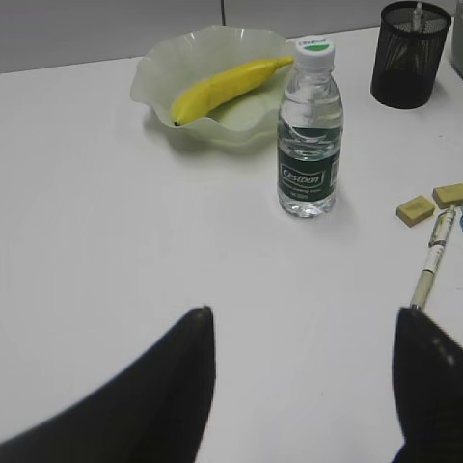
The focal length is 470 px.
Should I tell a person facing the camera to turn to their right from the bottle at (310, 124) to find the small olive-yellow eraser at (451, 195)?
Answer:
No.
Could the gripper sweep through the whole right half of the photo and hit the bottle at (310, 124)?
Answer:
Yes.
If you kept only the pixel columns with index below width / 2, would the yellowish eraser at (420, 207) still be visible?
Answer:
No.
